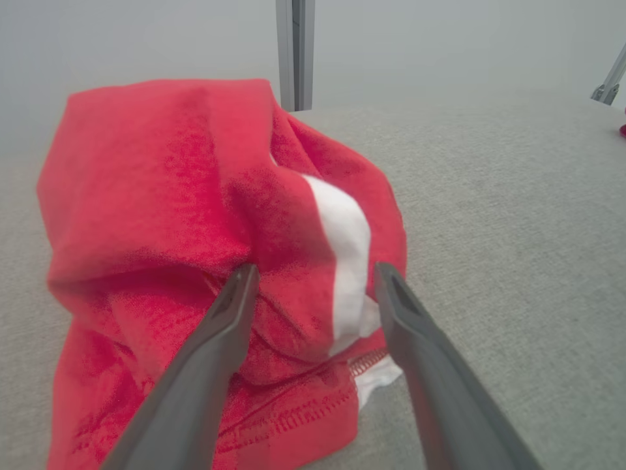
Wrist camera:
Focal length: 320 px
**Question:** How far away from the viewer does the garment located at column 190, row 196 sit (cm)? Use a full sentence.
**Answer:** The estimated depth of the garment located at column 190, row 196 from the camera is 9.6 centimetres.

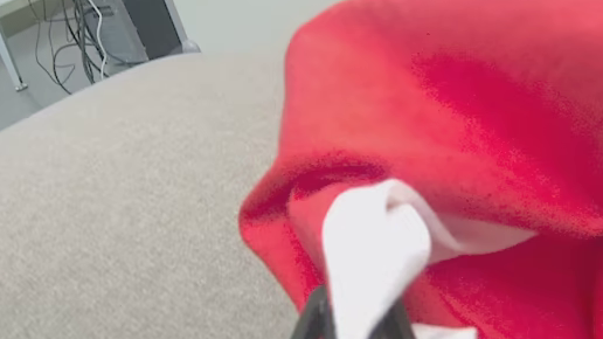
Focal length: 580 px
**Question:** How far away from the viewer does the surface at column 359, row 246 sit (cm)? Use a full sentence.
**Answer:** The estimated depth of the surface at column 359, row 246 from the camera is 9.0 centimetres.

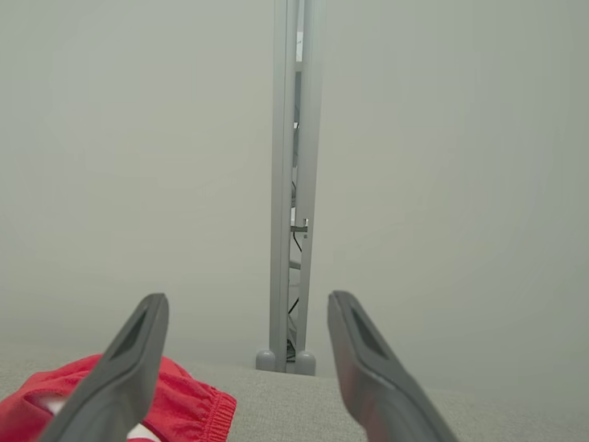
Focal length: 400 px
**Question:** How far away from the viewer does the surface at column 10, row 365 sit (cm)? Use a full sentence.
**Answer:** The estimated depth of the surface at column 10, row 365 from the camera is 41.0 centimetres.

